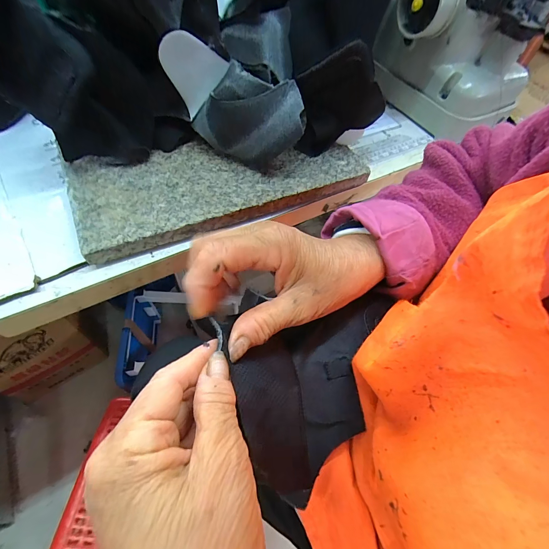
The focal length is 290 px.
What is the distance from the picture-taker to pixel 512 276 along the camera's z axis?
0.337ft

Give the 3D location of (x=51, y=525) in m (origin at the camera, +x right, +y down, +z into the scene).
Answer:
(-0.546, 0.614, 0.716)

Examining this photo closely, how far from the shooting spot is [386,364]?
17.7 centimetres

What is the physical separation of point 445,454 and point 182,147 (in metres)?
0.435

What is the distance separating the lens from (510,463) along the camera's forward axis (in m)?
0.117

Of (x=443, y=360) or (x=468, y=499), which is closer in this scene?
(x=468, y=499)

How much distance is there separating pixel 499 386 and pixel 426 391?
0.135 ft

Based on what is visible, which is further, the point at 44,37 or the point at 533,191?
the point at 44,37

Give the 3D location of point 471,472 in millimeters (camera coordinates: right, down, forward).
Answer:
(86, 87, 128)

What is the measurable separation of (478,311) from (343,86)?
0.358 metres

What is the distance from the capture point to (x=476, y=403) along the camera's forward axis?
150 millimetres

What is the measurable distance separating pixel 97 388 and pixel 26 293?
2.546 feet

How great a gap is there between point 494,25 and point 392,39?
0.159m

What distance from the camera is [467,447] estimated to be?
0.137 meters

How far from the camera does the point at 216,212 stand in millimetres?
361

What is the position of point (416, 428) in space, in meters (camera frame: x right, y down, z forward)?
(0.086, 0.093, 0.176)

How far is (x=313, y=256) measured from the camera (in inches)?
7.14

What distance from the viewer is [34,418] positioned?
0.836 meters

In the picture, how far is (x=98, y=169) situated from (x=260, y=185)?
20.6 centimetres

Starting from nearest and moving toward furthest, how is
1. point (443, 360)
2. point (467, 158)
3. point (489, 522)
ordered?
point (489, 522) → point (443, 360) → point (467, 158)

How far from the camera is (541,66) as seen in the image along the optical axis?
724 mm

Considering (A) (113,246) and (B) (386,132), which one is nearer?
(A) (113,246)

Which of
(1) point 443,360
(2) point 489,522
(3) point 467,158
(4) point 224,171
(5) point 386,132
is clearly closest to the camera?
(2) point 489,522
